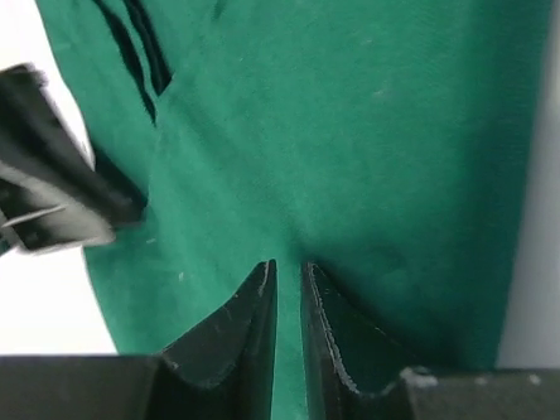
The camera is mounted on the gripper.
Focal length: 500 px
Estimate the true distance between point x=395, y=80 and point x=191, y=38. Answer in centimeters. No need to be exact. 10
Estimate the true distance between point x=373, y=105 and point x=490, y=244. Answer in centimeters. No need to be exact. 4
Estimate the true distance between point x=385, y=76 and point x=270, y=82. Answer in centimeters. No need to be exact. 4
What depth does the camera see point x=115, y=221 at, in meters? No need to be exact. 0.26
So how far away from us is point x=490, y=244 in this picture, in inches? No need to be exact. 4
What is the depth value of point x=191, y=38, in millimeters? 183
